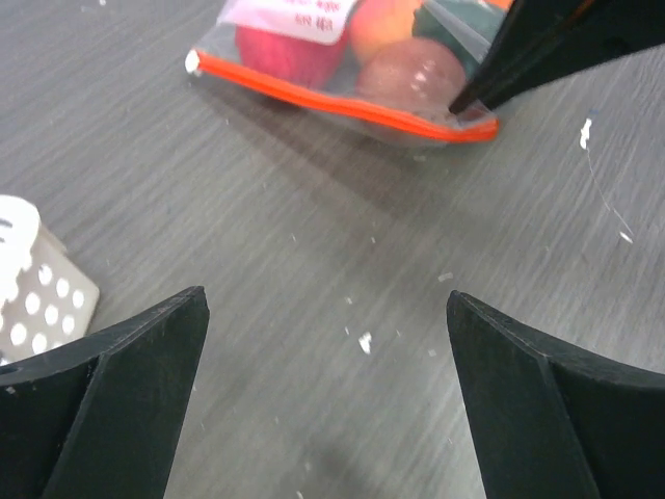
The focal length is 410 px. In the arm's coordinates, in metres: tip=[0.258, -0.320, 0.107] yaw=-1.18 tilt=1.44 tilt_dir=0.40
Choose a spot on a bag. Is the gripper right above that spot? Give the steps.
Bag: at (381, 67)
Going straight down, the gripper lands at: (332, 367)
Offset right in the image ≈ 0.029 m
Offset up in the image ≈ 0.145 m
Image right, in the arm's axes = (cos(yaw), sin(yaw)) = (cos(-1.18), sin(-1.18)) = (0.381, -0.925)
Image up, in the arm's axes = (-sin(yaw), cos(yaw)) = (0.925, 0.381)
Move = offset right · image right + offset up · image up = 0.029 · (0.381, -0.925) + 0.145 · (0.925, 0.381) = (0.145, 0.028) m
Goal = tip + move = (0.258, -0.320) + (0.145, 0.028) = (0.403, -0.292) m
Length of the move = √(0.145² + 0.028²) = 0.148 m
Lined up (within 0.02 m)? 0.148 ≥ 0.02, so no
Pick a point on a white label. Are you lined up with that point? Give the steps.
White label: at (317, 21)
Going straight down, the gripper lands at: (332, 367)
Offset right in the image ≈ -0.008 m
Offset up in the image ≈ 0.180 m
Image right, in the arm's axes = (cos(yaw), sin(yaw)) = (cos(-1.18), sin(-1.18)) = (0.381, -0.925)
Image up, in the arm's axes = (-sin(yaw), cos(yaw)) = (0.925, 0.381)
Move = offset right · image right + offset up · image up = -0.008 · (0.381, -0.925) + 0.180 · (0.925, 0.381) = (0.163, 0.076) m
Goal = tip + move = (0.258, -0.320) + (0.163, 0.076) = (0.421, -0.244) m
Length of the move = √(0.163² + 0.076²) = 0.180 m
Lined up (within 0.02 m)? 0.180 ≥ 0.02, so no
